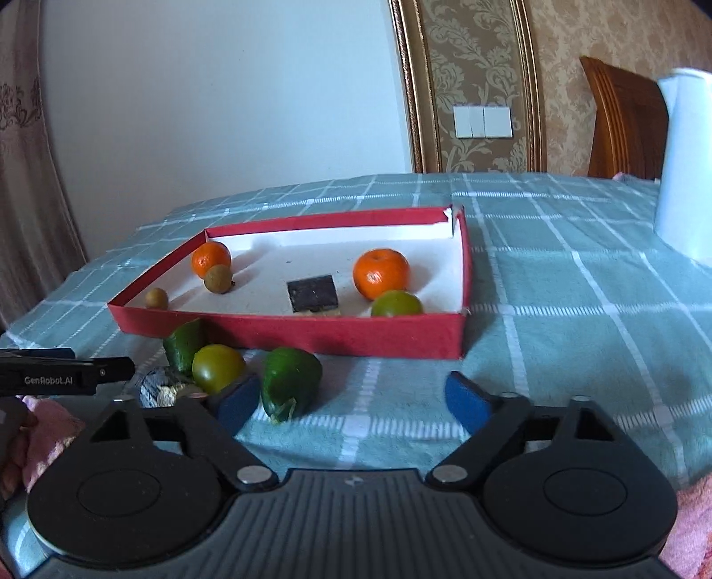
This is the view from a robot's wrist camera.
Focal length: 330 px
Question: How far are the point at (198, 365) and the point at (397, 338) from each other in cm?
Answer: approximately 11.8 cm

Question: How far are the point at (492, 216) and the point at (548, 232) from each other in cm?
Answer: approximately 8.0 cm

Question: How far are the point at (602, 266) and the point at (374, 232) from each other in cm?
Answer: approximately 24.3 cm

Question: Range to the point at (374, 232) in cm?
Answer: approximately 35.5 cm

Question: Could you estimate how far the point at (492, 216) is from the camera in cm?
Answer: approximately 39.1 cm

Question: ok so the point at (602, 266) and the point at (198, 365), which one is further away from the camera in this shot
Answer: the point at (602, 266)

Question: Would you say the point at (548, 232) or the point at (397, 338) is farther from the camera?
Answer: the point at (548, 232)

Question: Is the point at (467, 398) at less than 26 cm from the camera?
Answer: yes

